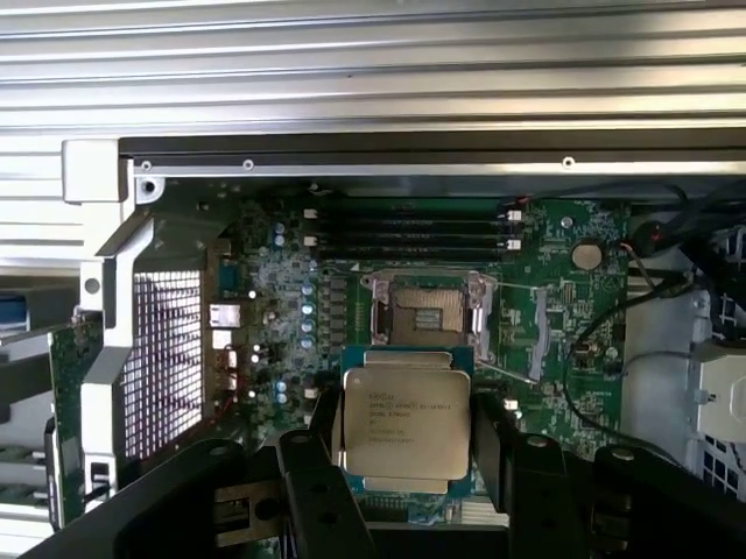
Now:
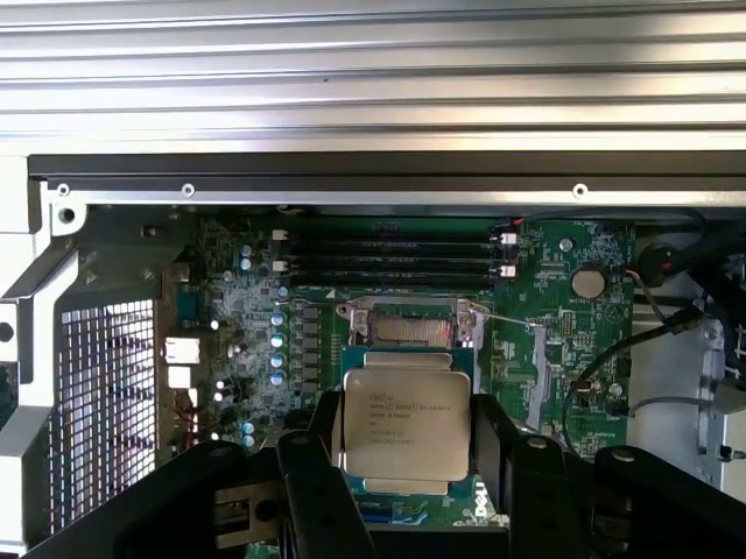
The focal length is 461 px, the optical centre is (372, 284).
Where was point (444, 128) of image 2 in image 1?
[457, 118]
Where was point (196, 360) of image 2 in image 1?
[237, 324]
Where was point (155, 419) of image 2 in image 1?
[201, 376]
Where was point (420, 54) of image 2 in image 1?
[435, 51]
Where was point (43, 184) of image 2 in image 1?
[130, 161]
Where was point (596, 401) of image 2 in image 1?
[594, 363]
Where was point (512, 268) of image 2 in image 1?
[517, 242]
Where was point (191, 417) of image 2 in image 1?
[232, 376]
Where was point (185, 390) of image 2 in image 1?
[227, 351]
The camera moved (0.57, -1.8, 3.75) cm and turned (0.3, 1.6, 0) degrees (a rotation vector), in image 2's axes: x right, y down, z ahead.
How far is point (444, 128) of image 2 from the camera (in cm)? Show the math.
Same point in image 1: (457, 118)
Lens distortion: small
Without the rotation = (457, 118) rotated by (-0.3, -1.6, 0) degrees = (444, 121)
Disparity in y = 121 - 128 = -7 px, too small to triangulate
Estimated depth ≈ 32.5 cm
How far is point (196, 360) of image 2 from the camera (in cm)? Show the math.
Same point in image 1: (237, 324)
Lens distortion: small
Without the rotation = (237, 324) rotated by (-0.3, -1.6, 0) degrees = (223, 327)
Disparity in y = 327 - 360 = -33 px
Pixels from centre = 327 - 284 = 43 px
Depth = (focal length × move down - pixels from centre × move ahead) / disparity = (461 × (-1.8) - 43 × 3.75) / (-33) = (-829.8 - 161.25) / (-33) = -991.05 / (-33) = 30.0 cm
